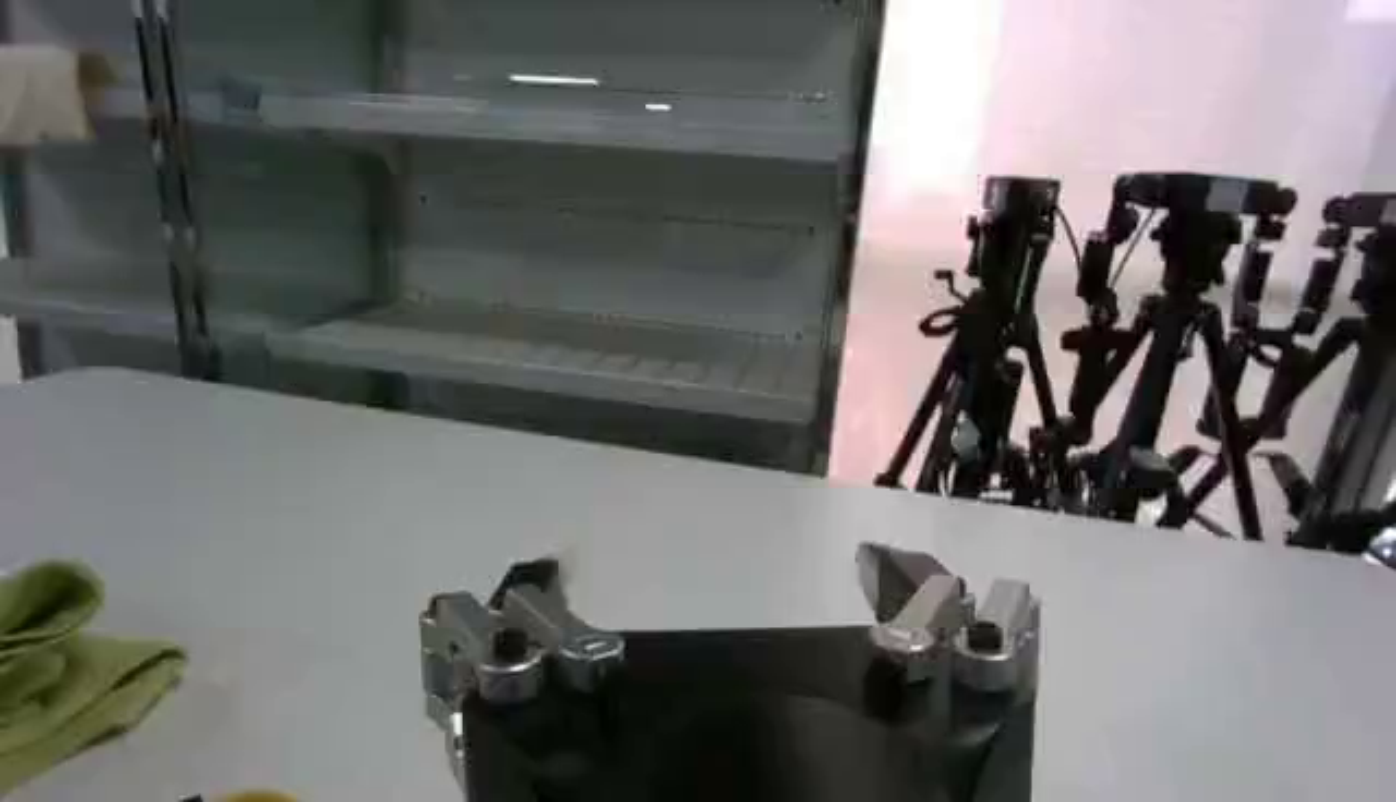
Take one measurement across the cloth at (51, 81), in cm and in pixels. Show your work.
Real size ≈ 14.2 cm
Opposite edges: (51, 46), (51, 140)
Apparent size = 140 − 46 = 94 px
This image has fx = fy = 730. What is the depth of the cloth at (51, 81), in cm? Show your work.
Depth = focal length × real size / apparent size = 730 × 14.2 / 94 = 110.3 cm
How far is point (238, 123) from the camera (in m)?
1.085
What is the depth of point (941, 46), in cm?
126.5
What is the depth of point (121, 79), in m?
1.193
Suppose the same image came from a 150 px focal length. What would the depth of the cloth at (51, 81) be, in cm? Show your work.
Depth = focal length × real size / apparent size = 150 × 14.2 / 94 = 22.7 cm
